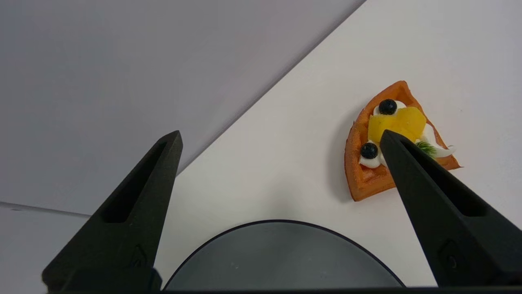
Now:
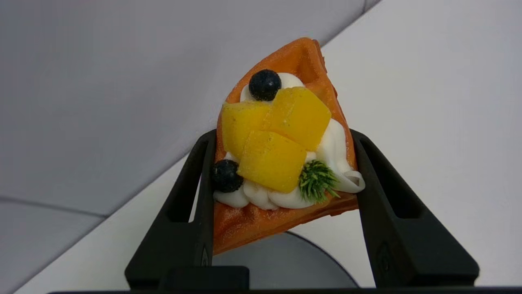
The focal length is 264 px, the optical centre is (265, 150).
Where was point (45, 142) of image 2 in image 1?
[58, 146]
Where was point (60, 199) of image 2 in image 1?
[80, 205]
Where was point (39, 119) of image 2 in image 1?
[51, 122]
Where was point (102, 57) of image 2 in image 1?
[107, 52]
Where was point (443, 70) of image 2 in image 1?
[473, 40]
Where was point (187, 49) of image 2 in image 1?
[194, 39]
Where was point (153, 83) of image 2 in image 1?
[162, 78]
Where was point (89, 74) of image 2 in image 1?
[96, 72]
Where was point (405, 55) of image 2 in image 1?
[428, 29]
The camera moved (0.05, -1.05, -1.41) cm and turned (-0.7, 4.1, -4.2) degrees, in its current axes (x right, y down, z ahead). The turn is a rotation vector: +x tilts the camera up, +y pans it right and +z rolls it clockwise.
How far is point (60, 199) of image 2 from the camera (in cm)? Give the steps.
In image 1: (80, 205)
Lens distortion: small
With the camera's turn undone = (80, 205) rotated by (0.7, -4.1, 4.2) degrees = (47, 189)
Disparity in x = 47 - 60 = -13 px
Pixels from centre = 47 - 265 = -218 px
Depth = (focal length * move right - pixels from centre * move ahead) / disparity = (264 * 0.05 - (-218) * (-1.41)) / (-13) = (13.2 - 307.38) / (-13) = -294.18 / (-13) = 22.6 cm
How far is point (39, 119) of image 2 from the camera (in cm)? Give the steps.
In image 1: (51, 122)
Lens distortion: small
With the camera's turn undone = (51, 122) rotated by (0.7, -4.1, 4.2) degrees = (20, 99)
Disparity in y = 99 - 119 = -20 px
Pixels from centre = 99 - 150 = -51 px
Depth = (focal length * move down - pixels from centre * move ahead) / disparity = (264 * (-1.05) - (-51) * (-1.41)) / (-20) = (-277.2 - 71.91) / (-20) = -349.11 / (-20) = 17.5 cm
